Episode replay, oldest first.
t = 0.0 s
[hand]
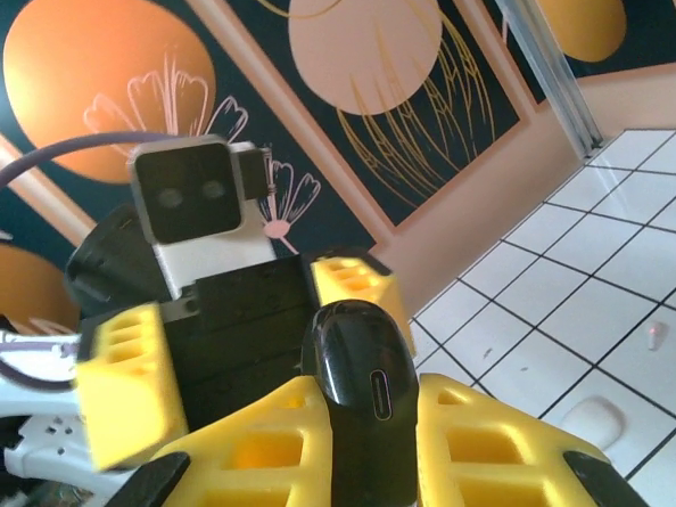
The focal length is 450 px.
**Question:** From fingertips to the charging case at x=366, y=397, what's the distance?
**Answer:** 14 mm

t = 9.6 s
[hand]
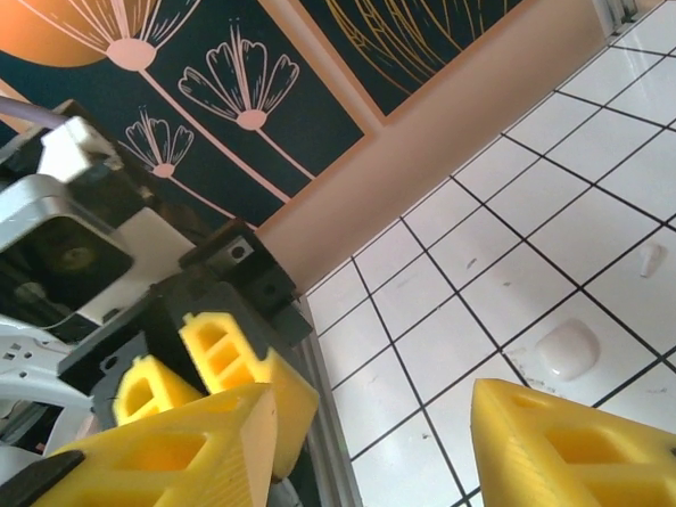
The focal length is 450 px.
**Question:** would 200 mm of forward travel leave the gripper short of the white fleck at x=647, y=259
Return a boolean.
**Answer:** True

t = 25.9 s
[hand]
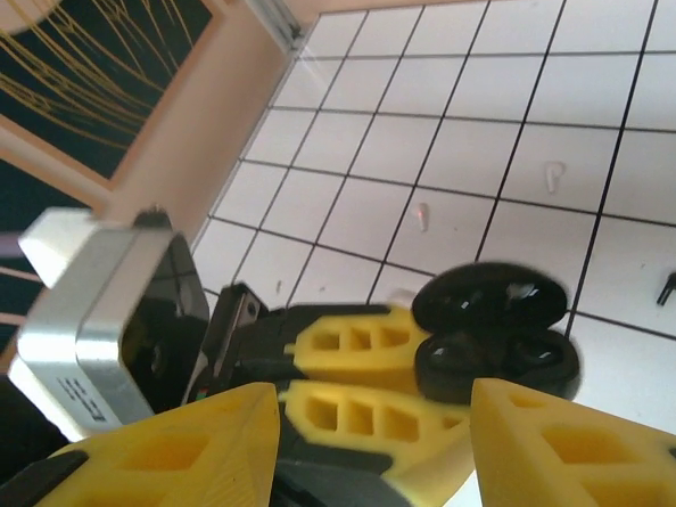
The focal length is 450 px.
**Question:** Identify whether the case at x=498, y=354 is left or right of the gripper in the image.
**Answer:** Right

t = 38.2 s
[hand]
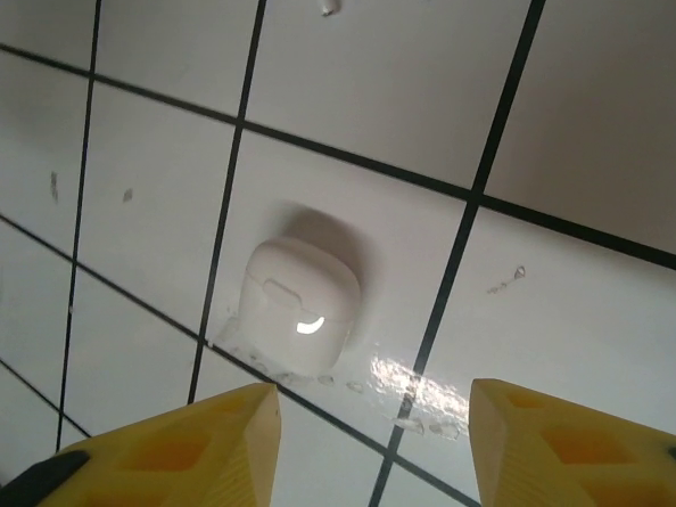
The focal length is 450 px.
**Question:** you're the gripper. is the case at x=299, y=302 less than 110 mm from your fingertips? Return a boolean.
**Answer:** True

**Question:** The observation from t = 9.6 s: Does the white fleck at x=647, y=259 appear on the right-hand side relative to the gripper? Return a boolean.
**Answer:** True

